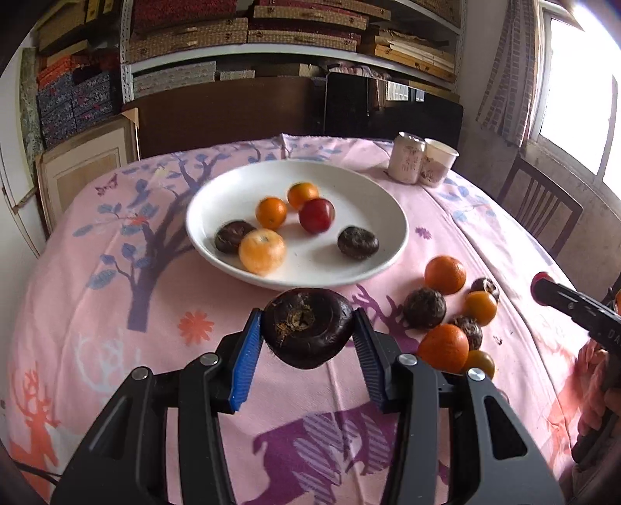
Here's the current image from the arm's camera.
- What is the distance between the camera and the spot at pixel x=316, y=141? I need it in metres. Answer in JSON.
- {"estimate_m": 0.528}
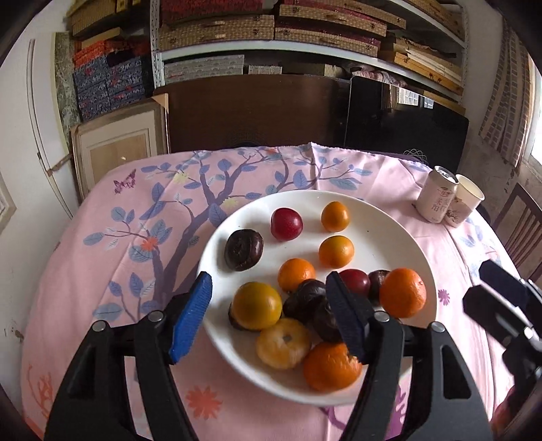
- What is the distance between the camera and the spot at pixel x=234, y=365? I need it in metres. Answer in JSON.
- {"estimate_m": 0.123}
